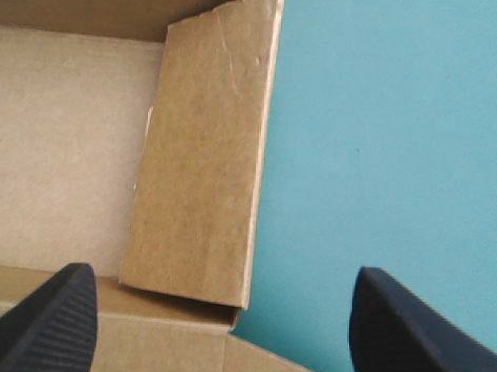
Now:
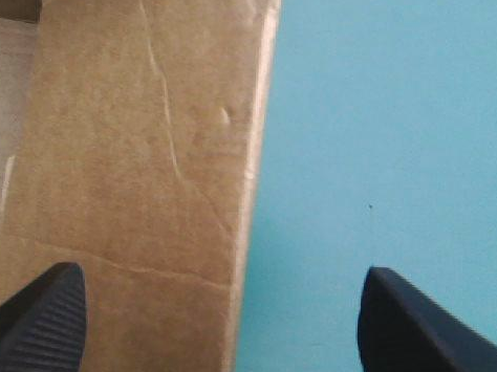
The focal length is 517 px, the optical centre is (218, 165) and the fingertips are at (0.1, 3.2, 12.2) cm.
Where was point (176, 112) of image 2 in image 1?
[235, 64]
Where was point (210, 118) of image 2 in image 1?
[250, 63]
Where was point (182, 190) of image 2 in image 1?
[238, 98]
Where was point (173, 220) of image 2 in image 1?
[233, 112]
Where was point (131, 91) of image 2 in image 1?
[213, 61]
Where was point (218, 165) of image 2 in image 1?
[254, 82]
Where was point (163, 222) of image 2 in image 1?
[228, 115]
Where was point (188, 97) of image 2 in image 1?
[240, 57]
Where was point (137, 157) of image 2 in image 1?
[217, 90]
